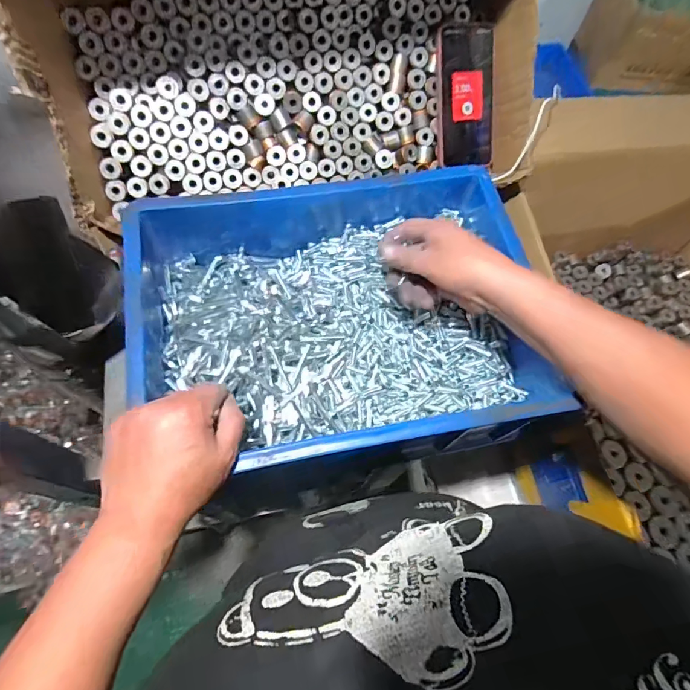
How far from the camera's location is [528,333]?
0.387 m

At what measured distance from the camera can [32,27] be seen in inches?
16.52

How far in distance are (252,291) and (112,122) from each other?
0.245 metres

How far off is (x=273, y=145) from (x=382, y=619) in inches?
20.60

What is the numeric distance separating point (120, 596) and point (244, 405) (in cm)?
19.6

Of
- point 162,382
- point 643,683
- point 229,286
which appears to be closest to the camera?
point 643,683

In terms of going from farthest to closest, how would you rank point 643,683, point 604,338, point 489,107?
point 489,107
point 604,338
point 643,683

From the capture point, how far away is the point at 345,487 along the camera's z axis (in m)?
1.155

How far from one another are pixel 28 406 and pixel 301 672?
4.350 feet

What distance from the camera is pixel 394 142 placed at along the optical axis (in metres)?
0.583

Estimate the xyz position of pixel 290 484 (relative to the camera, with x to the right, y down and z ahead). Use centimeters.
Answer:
(-16.3, 42.0, 133.3)

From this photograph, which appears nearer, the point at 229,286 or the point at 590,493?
the point at 229,286

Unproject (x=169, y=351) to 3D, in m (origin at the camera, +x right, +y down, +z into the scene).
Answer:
(-0.179, 0.007, 0.452)

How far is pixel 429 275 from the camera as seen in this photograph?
42.8 centimetres

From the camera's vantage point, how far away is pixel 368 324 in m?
0.508

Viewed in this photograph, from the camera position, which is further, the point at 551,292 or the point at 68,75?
the point at 68,75

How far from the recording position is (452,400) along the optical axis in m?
0.476

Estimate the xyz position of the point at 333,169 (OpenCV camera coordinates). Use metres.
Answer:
(-0.014, -0.227, 0.572)

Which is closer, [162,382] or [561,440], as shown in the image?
[162,382]

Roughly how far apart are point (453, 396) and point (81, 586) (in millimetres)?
359

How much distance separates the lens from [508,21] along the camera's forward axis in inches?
20.92

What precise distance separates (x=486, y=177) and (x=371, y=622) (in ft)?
1.537

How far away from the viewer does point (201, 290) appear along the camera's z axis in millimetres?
507
